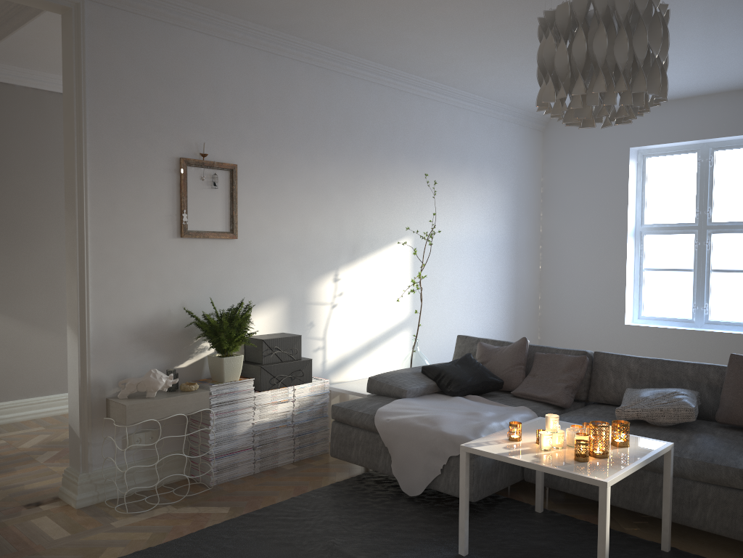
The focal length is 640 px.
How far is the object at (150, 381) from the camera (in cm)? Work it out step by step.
Opposite edges: (117, 395), (173, 376)
Actual span: about 32.0 cm
Span in pixels = sqrt((173 - 117)^2 + (395 - 376)^2) = 59 px
Distance = focal length * actual span / span in pixels = 640 * 32.0 / 59 = 347.1 cm
